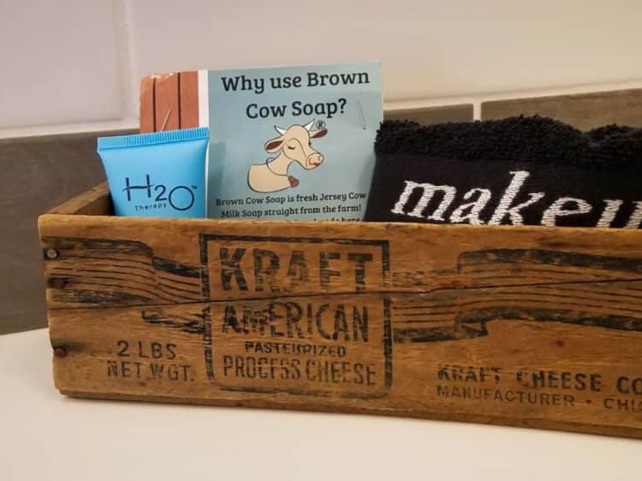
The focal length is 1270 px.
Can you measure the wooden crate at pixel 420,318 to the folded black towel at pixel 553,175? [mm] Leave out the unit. 80
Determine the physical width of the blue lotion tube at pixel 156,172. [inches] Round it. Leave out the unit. 2
